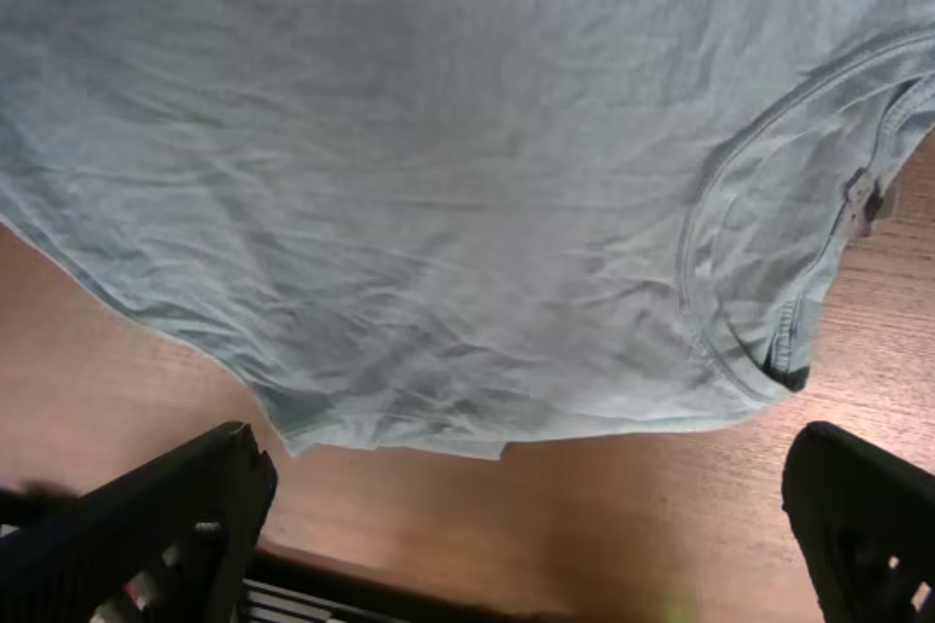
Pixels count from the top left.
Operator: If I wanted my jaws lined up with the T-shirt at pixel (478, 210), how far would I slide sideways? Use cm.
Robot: For the T-shirt at pixel (478, 210): 2.6 cm to the left.
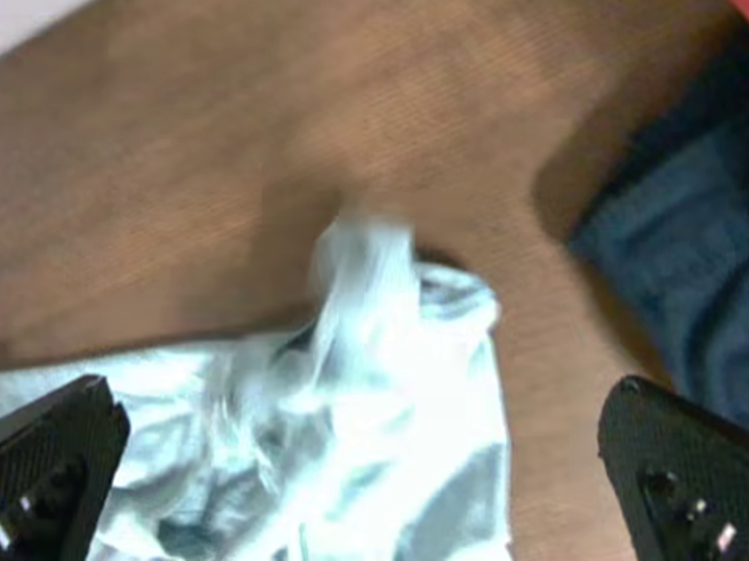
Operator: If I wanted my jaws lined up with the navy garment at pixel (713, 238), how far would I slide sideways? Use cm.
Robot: For the navy garment at pixel (713, 238): 12.5 cm to the right.
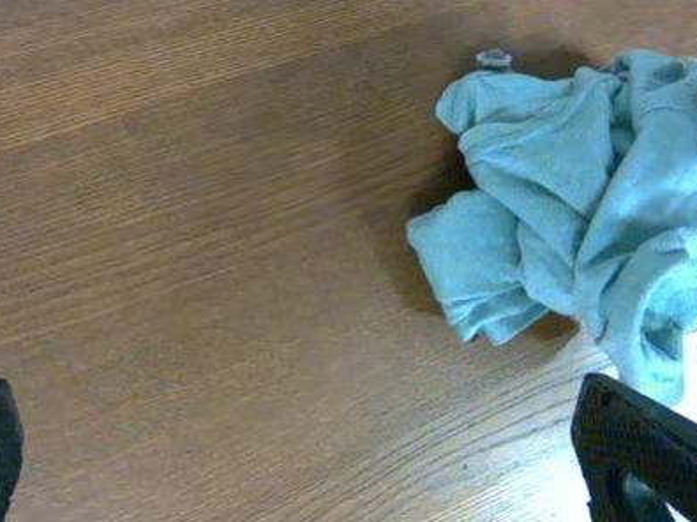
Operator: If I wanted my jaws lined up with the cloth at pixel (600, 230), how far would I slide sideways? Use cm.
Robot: For the cloth at pixel (600, 230): 14.1 cm to the right.
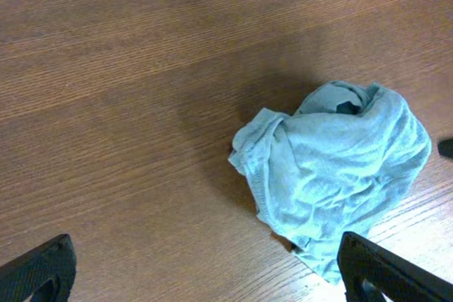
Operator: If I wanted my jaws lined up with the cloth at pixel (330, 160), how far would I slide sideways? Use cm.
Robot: For the cloth at pixel (330, 160): 10.5 cm to the right.
